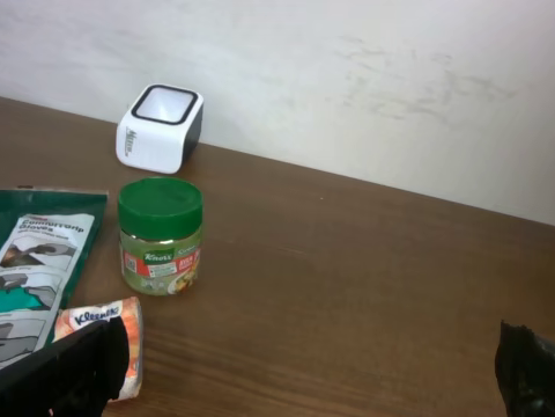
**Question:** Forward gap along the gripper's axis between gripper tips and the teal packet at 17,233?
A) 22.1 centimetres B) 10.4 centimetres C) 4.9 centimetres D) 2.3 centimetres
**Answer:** A

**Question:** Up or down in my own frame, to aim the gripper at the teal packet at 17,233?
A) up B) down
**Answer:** B

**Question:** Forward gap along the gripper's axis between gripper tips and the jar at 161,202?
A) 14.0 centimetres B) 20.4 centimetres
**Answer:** B

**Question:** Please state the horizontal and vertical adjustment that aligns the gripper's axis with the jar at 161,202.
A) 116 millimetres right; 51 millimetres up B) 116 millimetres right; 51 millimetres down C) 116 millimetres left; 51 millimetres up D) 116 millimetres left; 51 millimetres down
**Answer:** D

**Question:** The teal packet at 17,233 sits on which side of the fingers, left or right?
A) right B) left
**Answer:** B

